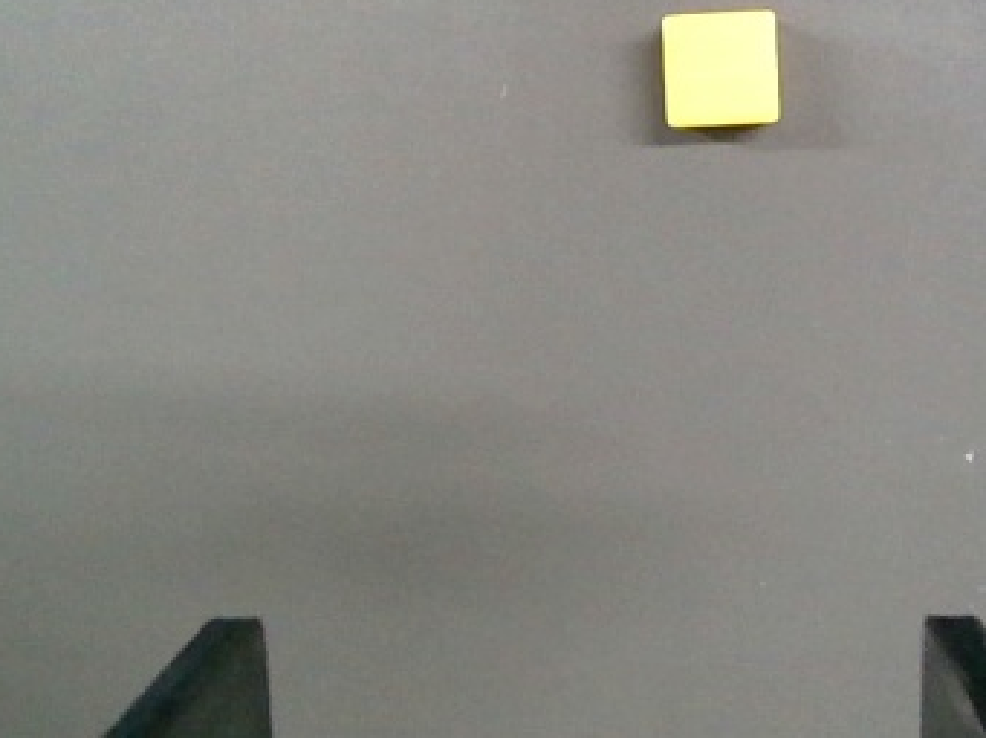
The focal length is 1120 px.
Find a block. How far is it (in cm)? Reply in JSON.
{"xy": [718, 53], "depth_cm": 49.7}
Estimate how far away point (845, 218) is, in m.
0.552
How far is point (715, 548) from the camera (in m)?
0.578
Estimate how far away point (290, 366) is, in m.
0.581
